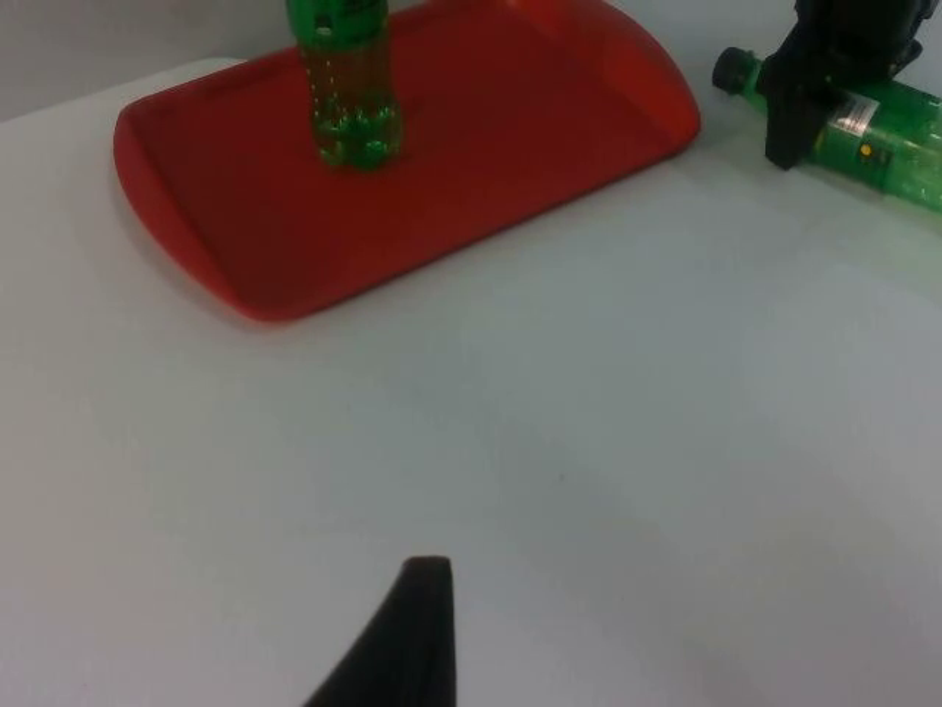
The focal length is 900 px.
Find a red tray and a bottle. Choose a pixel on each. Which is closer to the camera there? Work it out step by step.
Red tray: pixel (537, 102), depth: about 66.3 cm
Bottle: pixel (342, 36), depth: about 53.5 cm
Comparison: 53.5 < 66.3
Closer: bottle
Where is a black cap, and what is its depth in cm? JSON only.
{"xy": [733, 67], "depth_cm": 63.7}
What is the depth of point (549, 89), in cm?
67.4
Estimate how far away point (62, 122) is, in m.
0.660
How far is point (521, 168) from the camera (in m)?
0.613
